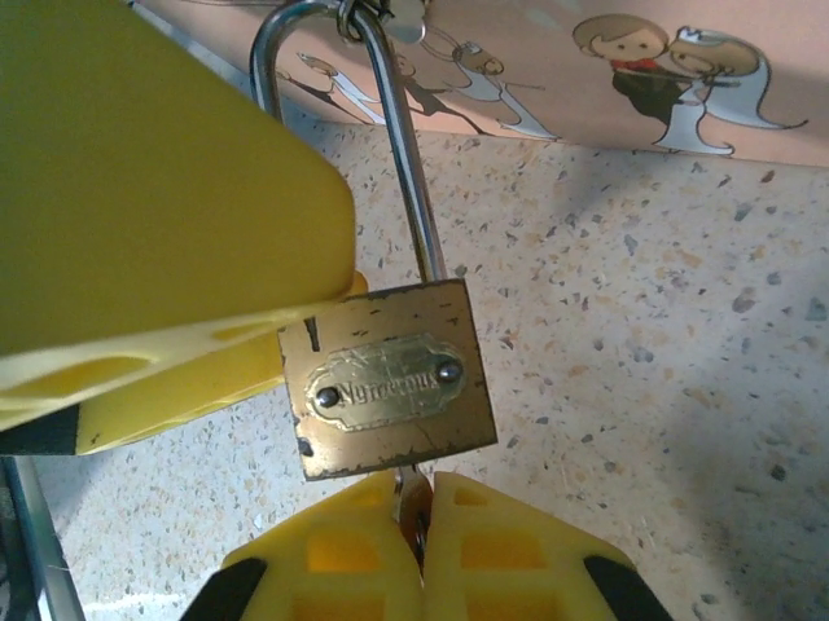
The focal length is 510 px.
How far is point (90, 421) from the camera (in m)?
0.099
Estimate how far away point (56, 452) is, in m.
0.099
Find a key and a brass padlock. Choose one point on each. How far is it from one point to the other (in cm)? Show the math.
Key: at (412, 487), depth ≈ 8.4 cm
Brass padlock: at (390, 382), depth ≈ 7.4 cm
Offset across the image ≈ 1.9 cm
Depth offset = 8.4 − 7.4 = 1.0 cm
Total distance = √(offset across the image² + depth offset²) = √(1.9² + 1.0²) = 2.1 cm
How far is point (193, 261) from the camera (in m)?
0.040
